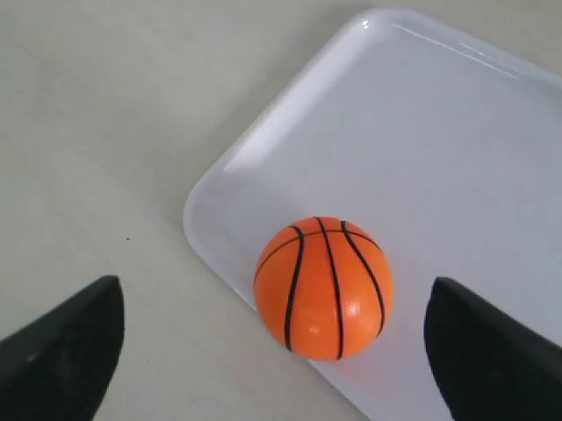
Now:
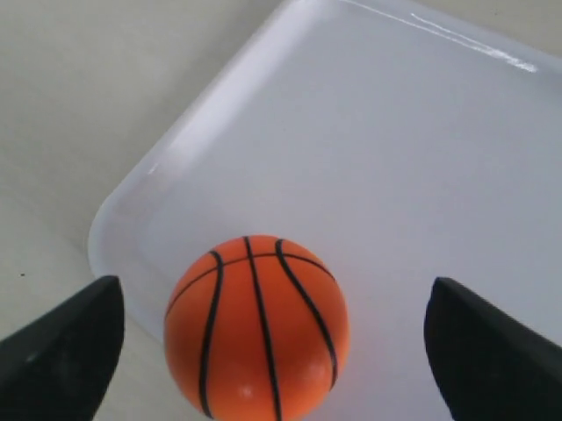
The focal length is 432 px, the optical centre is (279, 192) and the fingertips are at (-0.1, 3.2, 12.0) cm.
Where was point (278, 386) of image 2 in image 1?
[343, 329]
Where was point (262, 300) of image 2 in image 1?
[334, 264]
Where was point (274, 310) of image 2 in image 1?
[343, 272]
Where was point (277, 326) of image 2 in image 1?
[344, 285]
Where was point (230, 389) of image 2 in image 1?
[308, 330]
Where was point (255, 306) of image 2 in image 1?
[328, 268]
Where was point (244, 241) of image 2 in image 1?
[317, 220]
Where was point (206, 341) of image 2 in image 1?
[291, 292]
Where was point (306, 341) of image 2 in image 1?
[365, 298]
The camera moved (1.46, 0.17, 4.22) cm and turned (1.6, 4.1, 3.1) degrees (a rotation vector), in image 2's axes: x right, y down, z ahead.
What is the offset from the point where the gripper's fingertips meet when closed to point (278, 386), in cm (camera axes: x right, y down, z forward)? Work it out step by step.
Same point in image 1: (343, 329)
Lens distortion: small
Corrected for the turn = (343, 329) rotated by (-1.6, -4.1, -3.1) degrees = (320, 338)
Parallax in y = 338 - 386 = -48 px
Pixels from centre = 338 - 192 = 146 px
Depth = (focal length × move down - pixels from centre × move ahead) / parallax = (432 × 0.17 - 146 × 4.22) / (-48) = (73.44 - 616.12) / (-48) = -542.68 / (-48) = 11.3 cm
Right of the camera = (x - centre x) × depth / focal length = (278 - 279) × 11.3 / 432 = 0.0 cm
Down from the camera = (y - centre y) × depth / focal length = (386 - 192) × 11.3 / 432 = 5.1 cm
Offset = (right, down, depth) - fingertips = (0.0, 5.1, 11.3) - (-0.1, 3.2, 12.0) = (0.1, 1.9, -0.7) cm
Is that point where the fingertips would close? maybe
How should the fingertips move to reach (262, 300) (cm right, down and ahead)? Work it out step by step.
Same point in image 1: (334, 264)
Lens distortion: small
Corrected for the turn = (334, 264) rotated by (-1.6, -4.1, -3.1) degrees = (307, 274)
Parallax in x = 307 - 262 = 45 px
Pixels from centre = 307 - 279 = 28 px
Depth = (focal length × move right - pixels from centre × move ahead) / parallax = (432 × 1.46 - 28 × 4.22) / 45 = (630.72 - 118.16) / 45 = 512.56 / 45 = 11.4 cm
Right of the camera = (x - centre x) × depth / focal length = (262 - 279) × 11.4 / 432 = -0.4 cm
Down from the camera = (y - centre y) × depth / focal length = (300 - 192) × 11.4 / 432 = 2.9 cm
Offset = (right, down, depth) - fingertips = (-0.4, 2.9, 11.4) - (-0.1, 3.2, 12.0) = (-0.3, -0.3, -0.6) cm
Is that point where the fingertips would close? yes
